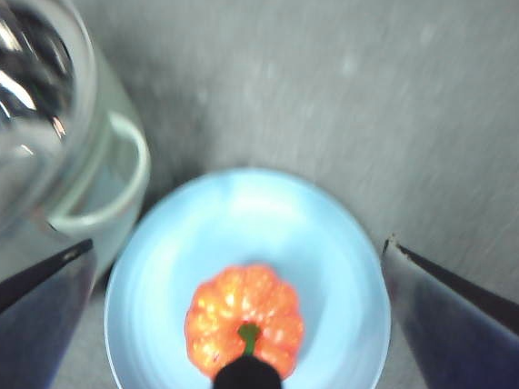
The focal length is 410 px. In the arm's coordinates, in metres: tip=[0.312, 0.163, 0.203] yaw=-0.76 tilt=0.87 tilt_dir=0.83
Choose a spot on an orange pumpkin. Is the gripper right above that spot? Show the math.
Orange pumpkin: at (244, 322)
Spot straight below the gripper: (242, 317)
Gap right in the picture ≈ 0.001 m
Gap up in the picture ≈ -0.002 m
Picture right, in the arm's axes = (cos(yaw), sin(yaw)) = (cos(-0.76), sin(-0.76)) = (0.725, -0.689)
Picture up, in the arm's axes = (-sin(yaw), cos(yaw)) = (0.689, 0.725)
Move = gap right · picture right + gap up · picture up = 0.001 · (0.725, -0.689) + (-0.002) · (0.689, 0.725) = (-0.001, -0.002) m
Target = tip + move = (0.312, 0.163) + (-0.001, -0.002) = (0.311, 0.161) m
Length of the move = √((-0.001)² + (-0.002)²) = 0.002 m
Lined up (within 0.02 m)? 0.002 < 0.02, so yes
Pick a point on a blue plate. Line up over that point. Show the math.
Blue plate: at (162, 301)
Spot straight below the gripper: (242, 317)
Gap right in the picture ≈ -0.062 m
Gap up in the picture ≈ 0.021 m
Picture right, in the arm's axes = (cos(yaw), sin(yaw)) = (cos(-0.76), sin(-0.76)) = (0.725, -0.689)
Picture up, in the arm's axes = (-sin(yaw), cos(yaw)) = (0.689, 0.725)
Move = gap right · picture right + gap up · picture up = -0.062 · (0.725, -0.689) + 0.021 · (0.689, 0.725) = (-0.030, 0.058) m
Target = tip + move = (0.312, 0.163) + (-0.030, 0.058) = (0.282, 0.221) m
Length of the move = √((-0.030)² + 0.058²) = 0.065 m
Lined up to begin with (within 0.02 m)? 0.065 ≥ 0.02, so no
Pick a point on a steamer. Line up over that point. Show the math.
Steamer: at (97, 182)
Spot straight below the gripper: (242, 317)
Gap right in the picture ≈ -0.085 m
Gap up in the picture ≈ 0.067 m
Picture right, in the arm's axes = (cos(yaw), sin(yaw)) = (cos(-0.76), sin(-0.76)) = (0.725, -0.689)
Picture up, in the arm's axes = (-sin(yaw), cos(yaw)) = (0.689, 0.725)
Move = gap right · picture right + gap up · picture up = -0.085 · (0.725, -0.689) + 0.067 · (0.689, 0.725) = (-0.015, 0.107) m
Target = tip + move = (0.312, 0.163) + (-0.015, 0.107) = (0.297, 0.270) m
Length of the move = √((-0.015)² + 0.107²) = 0.108 m
Lined up to begin with (within 0.02 m)? 0.108 ≥ 0.02, so no
